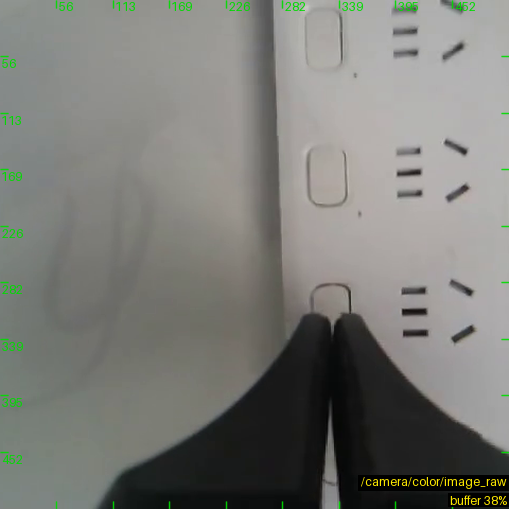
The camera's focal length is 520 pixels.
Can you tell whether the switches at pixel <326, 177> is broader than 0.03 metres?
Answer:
no
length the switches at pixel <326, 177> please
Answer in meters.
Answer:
Roughly 0.018 metres at its longest.
